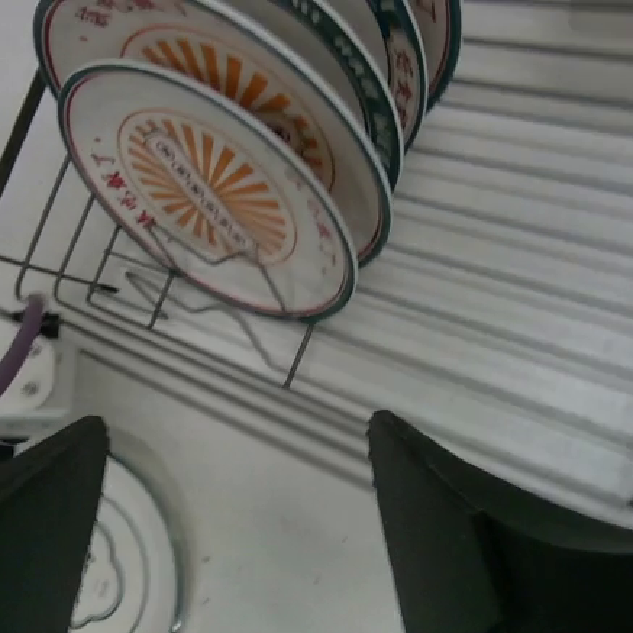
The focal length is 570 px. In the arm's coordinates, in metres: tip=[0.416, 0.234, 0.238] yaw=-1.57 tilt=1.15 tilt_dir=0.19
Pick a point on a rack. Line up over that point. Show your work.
Rack: pixel (533, 315)
Where the gripper would land: (384, 462)
Error right in the image ≈ 0.088 m
Error up in the image ≈ 0.078 m
Image right, in the arm's axes = (cos(yaw), sin(yaw)) = (cos(-1.57), sin(-1.57)) = (0.001, -1.000)
Image up, in the arm's axes = (-sin(yaw), cos(yaw)) = (1.000, 0.001)
Move = error right * image right + error up * image up = 0.088 * (0.001, -1.000) + 0.078 * (1.000, 0.001) = (0.078, -0.088) m
Goal = tip + move = (0.416, 0.234) + (0.078, -0.088) = (0.494, 0.146) m
Length of the move = sqrt(0.078^2 + (-0.088)^2) = 0.118 m
Lined up already (within 0.02 m)? 0.118 >= 0.02, so no
